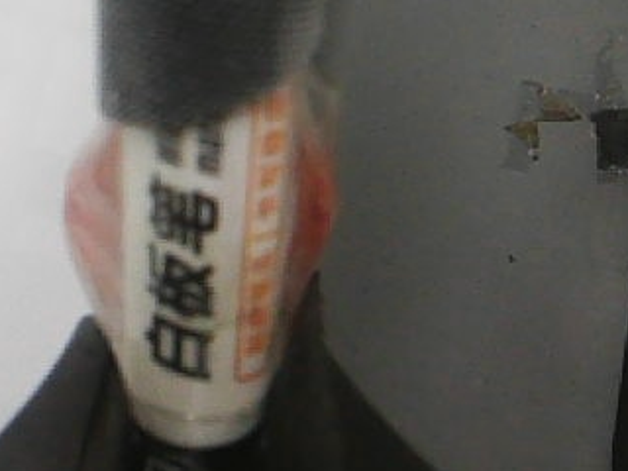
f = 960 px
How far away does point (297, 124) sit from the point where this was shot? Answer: around 9.3cm
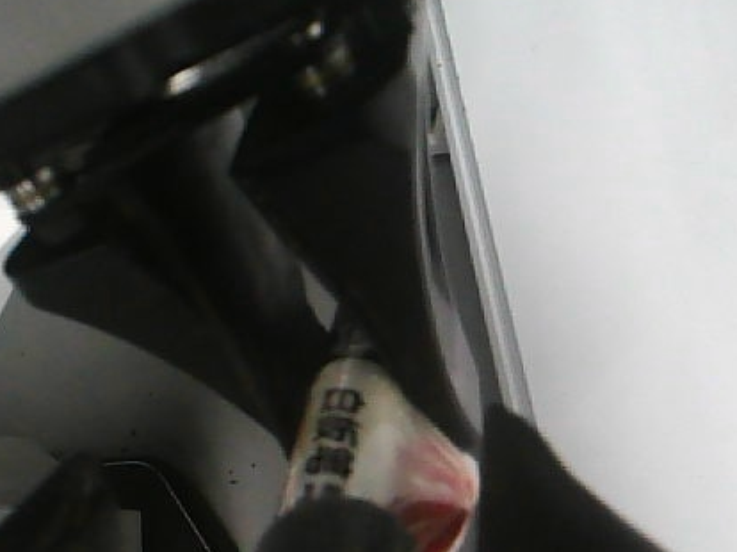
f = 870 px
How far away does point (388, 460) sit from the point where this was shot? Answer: around 13.4cm
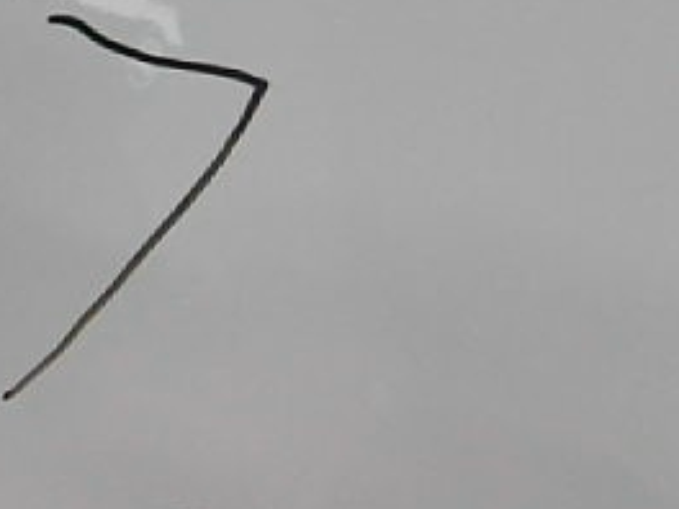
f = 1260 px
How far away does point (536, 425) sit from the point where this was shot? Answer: around 35.3cm
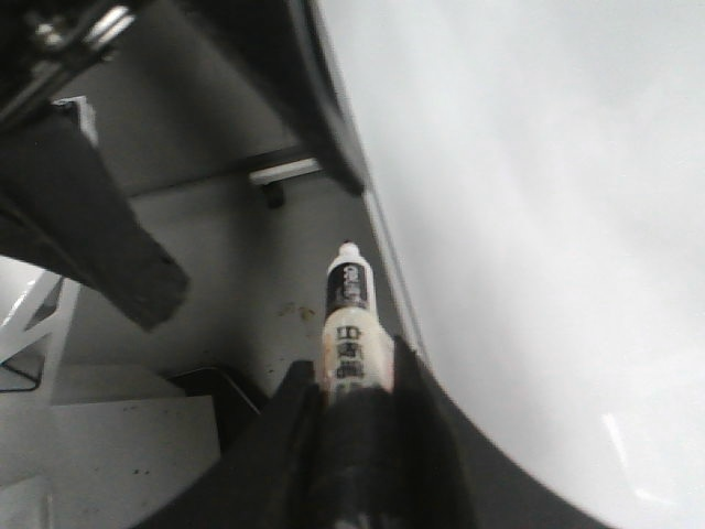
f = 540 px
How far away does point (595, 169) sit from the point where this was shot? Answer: around 33.0cm
